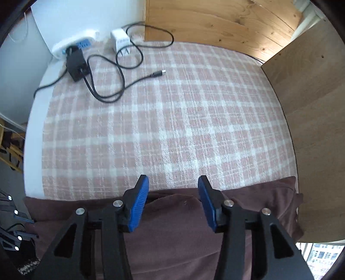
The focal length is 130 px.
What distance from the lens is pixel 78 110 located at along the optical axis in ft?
0.67

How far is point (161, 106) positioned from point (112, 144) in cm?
10.6

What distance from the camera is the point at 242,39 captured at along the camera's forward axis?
0.24 meters

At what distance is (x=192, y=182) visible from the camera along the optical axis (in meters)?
0.20

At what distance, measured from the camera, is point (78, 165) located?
183mm

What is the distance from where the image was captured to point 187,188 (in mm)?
198

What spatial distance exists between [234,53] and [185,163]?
0.36 m

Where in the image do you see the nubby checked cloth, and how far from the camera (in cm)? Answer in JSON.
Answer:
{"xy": [172, 120], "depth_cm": 22.3}

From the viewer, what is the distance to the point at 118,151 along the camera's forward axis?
0.20 meters

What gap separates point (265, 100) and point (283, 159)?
16.4cm

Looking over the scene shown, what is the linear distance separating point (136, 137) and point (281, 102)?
0.39 metres

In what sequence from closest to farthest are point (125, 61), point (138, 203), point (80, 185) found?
point (138, 203), point (80, 185), point (125, 61)

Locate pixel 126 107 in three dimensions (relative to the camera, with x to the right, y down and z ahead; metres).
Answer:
(-0.081, -0.061, 0.218)

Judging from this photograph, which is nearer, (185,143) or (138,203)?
(138,203)

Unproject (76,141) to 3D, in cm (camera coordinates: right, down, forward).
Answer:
(-17.2, -0.1, 19.2)

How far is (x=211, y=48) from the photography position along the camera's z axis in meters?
0.29

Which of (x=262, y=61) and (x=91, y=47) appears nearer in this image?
(x=91, y=47)

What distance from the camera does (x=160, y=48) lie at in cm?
26.4
